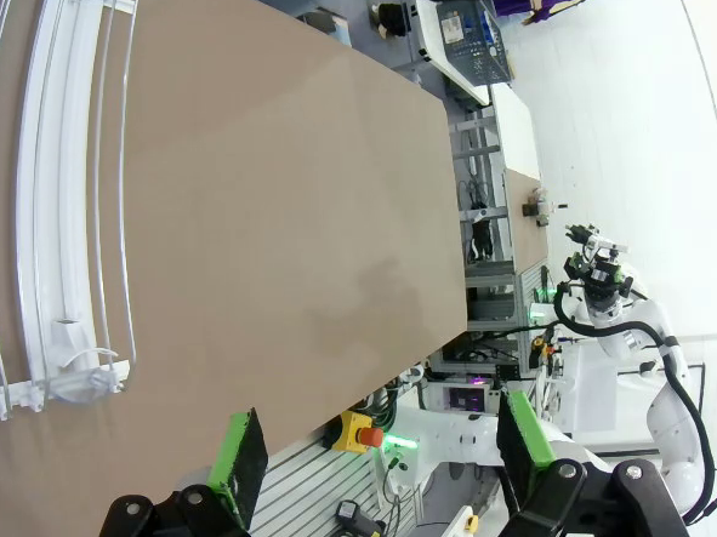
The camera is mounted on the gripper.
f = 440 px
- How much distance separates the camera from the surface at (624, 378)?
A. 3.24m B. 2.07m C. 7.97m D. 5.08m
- A
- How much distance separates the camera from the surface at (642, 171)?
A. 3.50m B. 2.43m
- A
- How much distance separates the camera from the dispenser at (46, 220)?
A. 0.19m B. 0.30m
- B
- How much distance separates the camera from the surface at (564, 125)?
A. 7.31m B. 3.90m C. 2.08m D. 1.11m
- B
